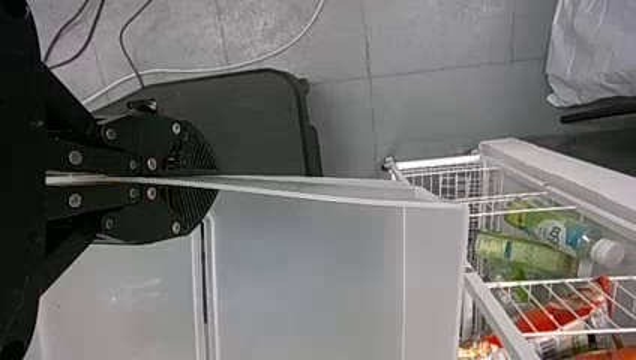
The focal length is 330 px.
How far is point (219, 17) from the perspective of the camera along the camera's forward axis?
942 millimetres

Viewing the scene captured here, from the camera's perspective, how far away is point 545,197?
0.62 meters

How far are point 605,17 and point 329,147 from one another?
0.73m

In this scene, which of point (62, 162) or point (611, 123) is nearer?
point (62, 162)

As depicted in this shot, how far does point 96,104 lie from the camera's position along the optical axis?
1039mm

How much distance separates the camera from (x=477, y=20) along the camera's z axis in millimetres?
900

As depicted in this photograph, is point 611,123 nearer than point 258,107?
No

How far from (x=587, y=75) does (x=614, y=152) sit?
1.216 feet

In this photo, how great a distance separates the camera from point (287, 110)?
0.67 metres

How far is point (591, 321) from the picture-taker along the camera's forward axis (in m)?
0.34

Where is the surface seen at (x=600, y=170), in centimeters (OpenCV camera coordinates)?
(55.9, -1.6, 63.7)

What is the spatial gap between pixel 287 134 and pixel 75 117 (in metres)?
0.58

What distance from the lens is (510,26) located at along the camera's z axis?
900 millimetres

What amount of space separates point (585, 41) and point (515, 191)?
401 millimetres

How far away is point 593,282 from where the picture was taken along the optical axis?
351 mm

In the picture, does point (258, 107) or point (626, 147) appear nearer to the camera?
point (258, 107)

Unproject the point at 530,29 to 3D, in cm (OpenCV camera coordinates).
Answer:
(59.1, -41.7, 89.8)
